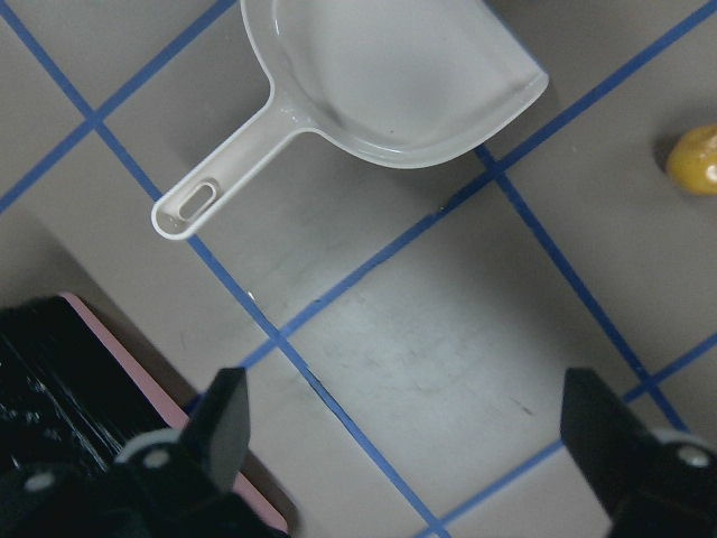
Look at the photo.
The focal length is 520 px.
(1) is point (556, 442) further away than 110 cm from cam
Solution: No
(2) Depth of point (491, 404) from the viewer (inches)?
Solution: Somewhere near 18.2 in.
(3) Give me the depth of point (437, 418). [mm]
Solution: Somewhere near 467 mm.
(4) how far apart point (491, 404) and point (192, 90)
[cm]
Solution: Looks like 38.0 cm.
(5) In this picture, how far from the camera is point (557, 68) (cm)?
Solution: Roughly 42.9 cm.
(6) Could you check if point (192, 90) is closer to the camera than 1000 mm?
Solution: Yes
